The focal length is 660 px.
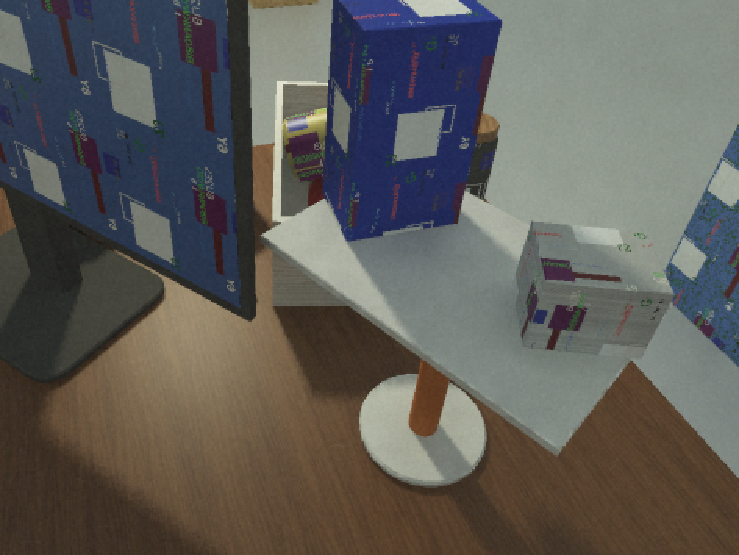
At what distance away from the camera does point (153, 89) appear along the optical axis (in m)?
0.420

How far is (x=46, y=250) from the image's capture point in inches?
26.03

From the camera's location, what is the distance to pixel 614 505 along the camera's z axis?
1.955ft

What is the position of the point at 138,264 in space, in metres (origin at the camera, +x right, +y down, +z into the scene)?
(-0.264, -0.015, 0.738)

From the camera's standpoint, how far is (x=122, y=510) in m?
0.546

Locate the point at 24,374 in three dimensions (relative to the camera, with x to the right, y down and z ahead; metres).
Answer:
(-0.331, 0.092, 0.625)

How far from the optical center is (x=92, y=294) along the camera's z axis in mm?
698

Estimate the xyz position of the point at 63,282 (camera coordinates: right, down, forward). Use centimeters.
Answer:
(-32.6, 0.4, 68.6)

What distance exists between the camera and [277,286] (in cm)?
70.5

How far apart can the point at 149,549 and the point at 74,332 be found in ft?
0.791

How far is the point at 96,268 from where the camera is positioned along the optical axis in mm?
728

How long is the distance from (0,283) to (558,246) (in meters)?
0.588

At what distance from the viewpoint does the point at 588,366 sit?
0.433m

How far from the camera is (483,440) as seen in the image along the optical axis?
62.0 centimetres
